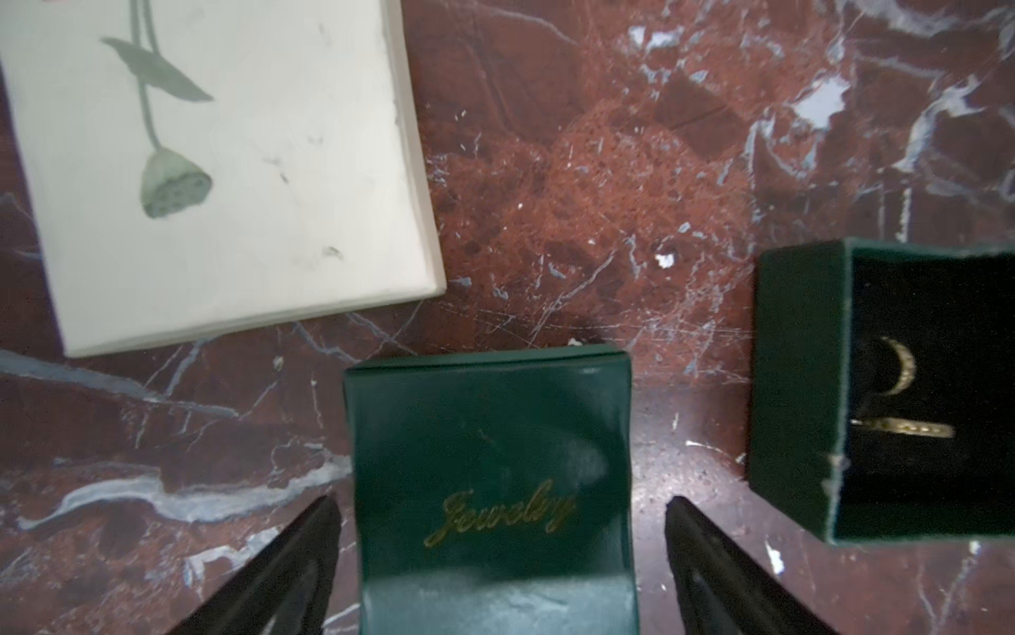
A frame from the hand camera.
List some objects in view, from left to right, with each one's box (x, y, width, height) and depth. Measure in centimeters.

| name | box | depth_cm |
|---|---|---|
| white box | [0, 0, 446, 357] | 8.2 |
| gold ring | [851, 417, 104, 21] | 11.5 |
| gold ring | [880, 336, 37, 60] | 11.2 |

